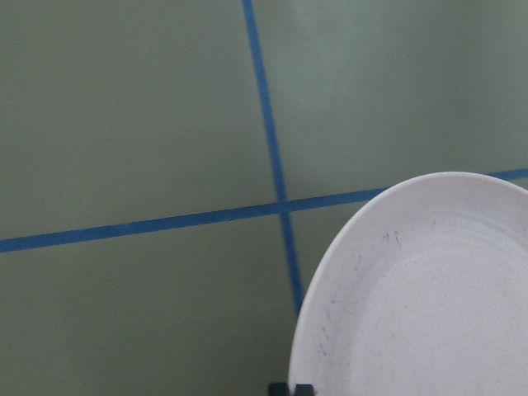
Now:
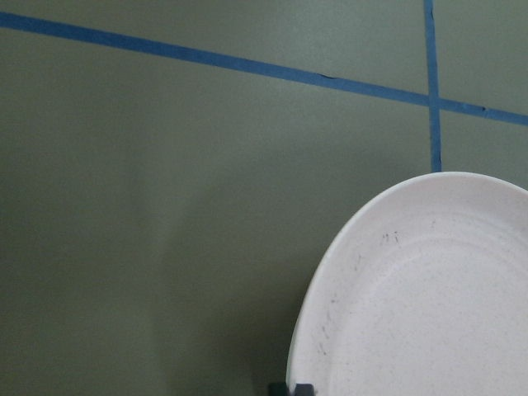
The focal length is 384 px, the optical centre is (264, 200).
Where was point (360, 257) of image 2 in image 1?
moved
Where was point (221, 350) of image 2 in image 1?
out of view
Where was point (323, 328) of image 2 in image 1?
moved
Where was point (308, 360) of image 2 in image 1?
moved
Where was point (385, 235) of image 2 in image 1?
moved
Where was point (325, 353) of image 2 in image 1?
moved
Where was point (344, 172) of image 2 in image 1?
out of view
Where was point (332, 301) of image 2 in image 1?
moved
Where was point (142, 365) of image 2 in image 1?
out of view
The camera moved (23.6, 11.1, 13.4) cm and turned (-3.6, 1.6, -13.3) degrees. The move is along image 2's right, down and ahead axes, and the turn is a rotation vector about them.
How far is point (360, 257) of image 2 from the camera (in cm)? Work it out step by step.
Match in image 1: it moved, so can't triangulate
Estimated depth ~ 20.5 cm
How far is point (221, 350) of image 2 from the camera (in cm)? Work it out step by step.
Match in image 1: out of view, so can't triangulate
Estimated depth ~ 24.0 cm
